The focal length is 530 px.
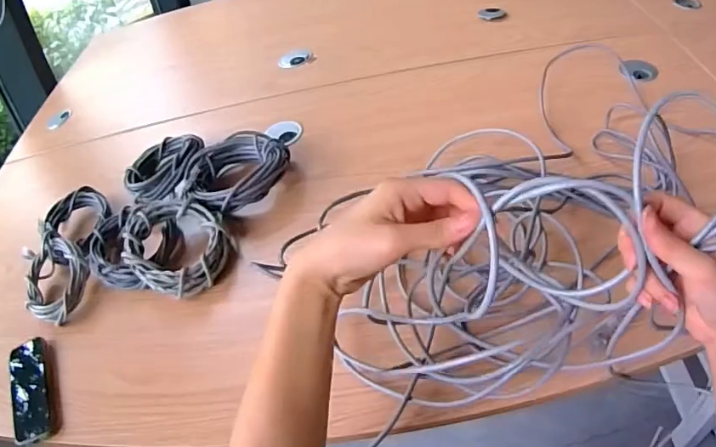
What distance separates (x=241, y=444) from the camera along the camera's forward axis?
12.69 inches

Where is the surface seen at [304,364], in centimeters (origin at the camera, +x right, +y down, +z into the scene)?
(-3.8, 9.2, 33.4)

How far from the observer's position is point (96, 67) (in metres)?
1.20

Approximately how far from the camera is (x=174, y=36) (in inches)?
48.41

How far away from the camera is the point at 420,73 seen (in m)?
0.85

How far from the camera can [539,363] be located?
0.40 metres

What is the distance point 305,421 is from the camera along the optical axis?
1.093ft

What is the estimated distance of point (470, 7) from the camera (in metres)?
1.01

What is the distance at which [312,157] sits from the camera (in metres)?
0.75

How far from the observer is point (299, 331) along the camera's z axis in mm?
334
